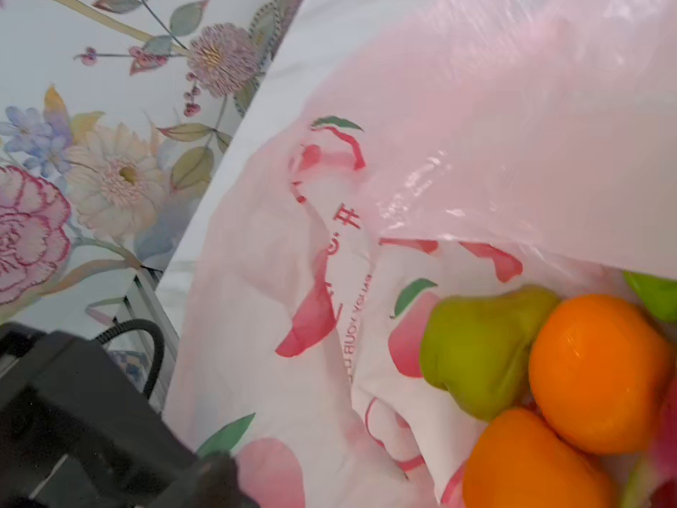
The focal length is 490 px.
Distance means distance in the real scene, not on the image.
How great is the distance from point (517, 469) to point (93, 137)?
601mm

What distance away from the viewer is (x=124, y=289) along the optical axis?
0.752m

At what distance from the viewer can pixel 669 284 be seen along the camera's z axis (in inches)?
8.07

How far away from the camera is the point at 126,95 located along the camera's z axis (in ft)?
2.106

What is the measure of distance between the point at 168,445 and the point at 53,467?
0.166 ft

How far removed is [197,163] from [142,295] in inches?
6.92

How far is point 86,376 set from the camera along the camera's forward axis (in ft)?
0.607

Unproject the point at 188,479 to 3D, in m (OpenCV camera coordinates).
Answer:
(-0.024, 0.035, 0.095)

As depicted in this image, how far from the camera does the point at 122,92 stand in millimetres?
639

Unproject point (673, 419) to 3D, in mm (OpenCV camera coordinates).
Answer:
(139, 65, 182)

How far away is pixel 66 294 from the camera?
720 mm

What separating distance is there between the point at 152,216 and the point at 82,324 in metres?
0.159

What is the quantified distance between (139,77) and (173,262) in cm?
21.3

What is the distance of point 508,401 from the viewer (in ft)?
0.853

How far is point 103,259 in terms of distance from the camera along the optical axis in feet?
2.358

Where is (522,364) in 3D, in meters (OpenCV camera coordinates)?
(0.103, 0.058, 0.263)

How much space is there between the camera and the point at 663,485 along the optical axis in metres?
0.181

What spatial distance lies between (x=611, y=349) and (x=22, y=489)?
0.229 m
